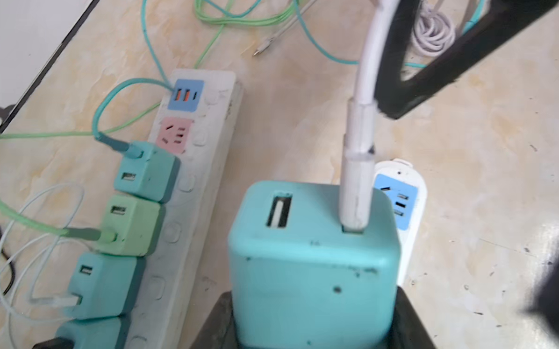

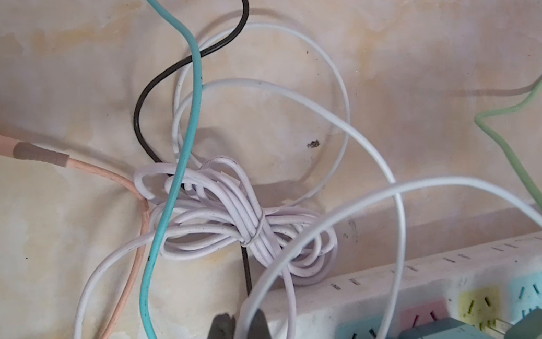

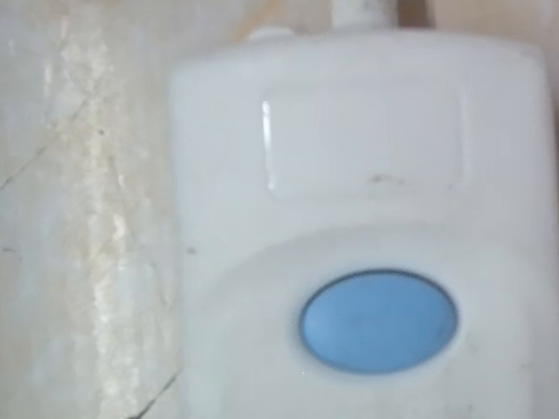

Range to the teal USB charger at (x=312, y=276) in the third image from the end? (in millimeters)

73 mm

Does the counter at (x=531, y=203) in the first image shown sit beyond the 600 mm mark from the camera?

no

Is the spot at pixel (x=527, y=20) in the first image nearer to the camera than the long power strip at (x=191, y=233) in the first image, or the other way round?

the spot at pixel (x=527, y=20) in the first image

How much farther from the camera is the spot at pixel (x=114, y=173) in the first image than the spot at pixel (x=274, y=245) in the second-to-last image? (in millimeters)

171 mm

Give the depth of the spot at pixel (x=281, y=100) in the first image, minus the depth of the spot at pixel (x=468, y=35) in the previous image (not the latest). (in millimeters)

64 mm

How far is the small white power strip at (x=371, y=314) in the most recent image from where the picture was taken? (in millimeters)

73 mm

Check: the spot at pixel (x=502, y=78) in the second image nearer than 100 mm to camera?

no

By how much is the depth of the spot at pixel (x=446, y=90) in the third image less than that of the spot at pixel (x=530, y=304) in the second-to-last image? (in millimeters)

183 mm

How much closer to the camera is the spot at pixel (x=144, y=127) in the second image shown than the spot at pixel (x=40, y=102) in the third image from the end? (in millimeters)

246 mm

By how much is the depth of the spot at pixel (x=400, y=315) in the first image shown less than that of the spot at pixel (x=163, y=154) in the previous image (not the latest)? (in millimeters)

106 mm

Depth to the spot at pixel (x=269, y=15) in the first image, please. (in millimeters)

364 mm

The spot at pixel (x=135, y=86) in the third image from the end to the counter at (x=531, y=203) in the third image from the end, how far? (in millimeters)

429 mm

